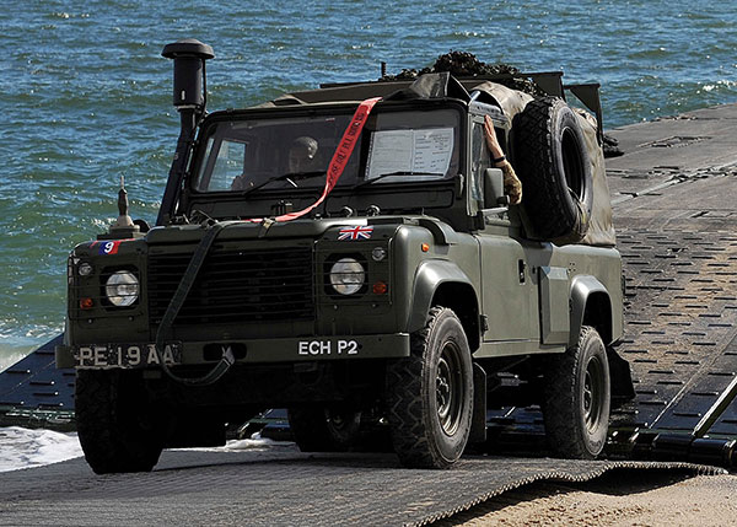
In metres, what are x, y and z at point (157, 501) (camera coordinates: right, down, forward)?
(-0.82, 0.92, 12.05)

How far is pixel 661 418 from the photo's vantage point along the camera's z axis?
18406 millimetres

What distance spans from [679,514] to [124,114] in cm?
5724

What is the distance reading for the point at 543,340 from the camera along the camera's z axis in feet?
55.5

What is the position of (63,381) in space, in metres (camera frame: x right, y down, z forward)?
(-2.14, 0.83, 21.80)

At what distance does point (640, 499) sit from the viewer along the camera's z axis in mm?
14422

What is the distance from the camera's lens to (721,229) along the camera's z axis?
1147 inches

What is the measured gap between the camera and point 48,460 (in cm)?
2059

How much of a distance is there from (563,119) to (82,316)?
12.0ft

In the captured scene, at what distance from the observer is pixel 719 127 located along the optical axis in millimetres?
52594

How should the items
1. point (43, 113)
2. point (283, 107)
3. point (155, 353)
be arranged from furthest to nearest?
1. point (43, 113)
2. point (283, 107)
3. point (155, 353)

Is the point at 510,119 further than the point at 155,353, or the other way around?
the point at 510,119

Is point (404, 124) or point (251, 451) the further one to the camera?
point (251, 451)

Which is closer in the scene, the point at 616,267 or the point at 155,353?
the point at 155,353

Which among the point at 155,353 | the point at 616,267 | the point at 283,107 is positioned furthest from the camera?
the point at 616,267

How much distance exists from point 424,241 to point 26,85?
60314 mm

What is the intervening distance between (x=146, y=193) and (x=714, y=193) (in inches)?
878

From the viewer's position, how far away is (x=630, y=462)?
50.8 ft

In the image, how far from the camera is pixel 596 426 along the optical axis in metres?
18.0

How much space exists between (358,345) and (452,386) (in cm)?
115

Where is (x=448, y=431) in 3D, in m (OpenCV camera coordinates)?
(0.37, 0.78, 14.41)

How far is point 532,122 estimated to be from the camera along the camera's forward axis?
54.8 feet

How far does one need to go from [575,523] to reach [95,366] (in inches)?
114
